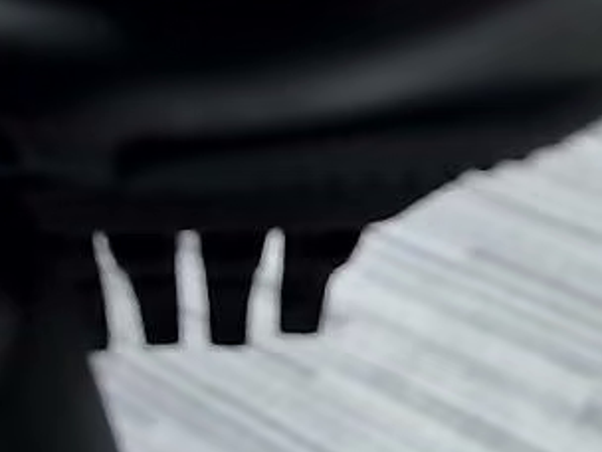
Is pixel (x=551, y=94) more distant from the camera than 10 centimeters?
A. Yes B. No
B
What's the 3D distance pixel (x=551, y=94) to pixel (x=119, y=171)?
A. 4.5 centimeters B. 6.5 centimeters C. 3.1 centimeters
A
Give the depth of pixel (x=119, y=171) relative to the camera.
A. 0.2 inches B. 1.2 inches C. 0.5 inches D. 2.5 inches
D
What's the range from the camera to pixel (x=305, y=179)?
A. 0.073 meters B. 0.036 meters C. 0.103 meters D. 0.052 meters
A
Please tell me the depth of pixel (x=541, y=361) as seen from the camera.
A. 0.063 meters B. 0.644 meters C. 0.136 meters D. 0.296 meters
B
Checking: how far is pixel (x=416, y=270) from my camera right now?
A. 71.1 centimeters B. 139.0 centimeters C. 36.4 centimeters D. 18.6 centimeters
A
